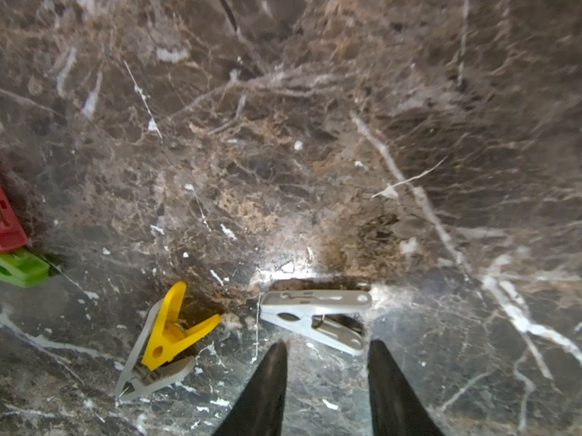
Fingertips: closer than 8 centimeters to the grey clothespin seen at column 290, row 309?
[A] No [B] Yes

B

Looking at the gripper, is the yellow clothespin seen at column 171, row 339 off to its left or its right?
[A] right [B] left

B

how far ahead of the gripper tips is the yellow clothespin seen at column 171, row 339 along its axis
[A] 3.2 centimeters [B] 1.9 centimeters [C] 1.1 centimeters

A

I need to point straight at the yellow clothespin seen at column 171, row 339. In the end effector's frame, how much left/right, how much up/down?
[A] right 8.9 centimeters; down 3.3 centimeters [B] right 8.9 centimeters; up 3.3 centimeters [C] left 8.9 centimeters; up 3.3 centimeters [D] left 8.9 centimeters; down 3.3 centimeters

D

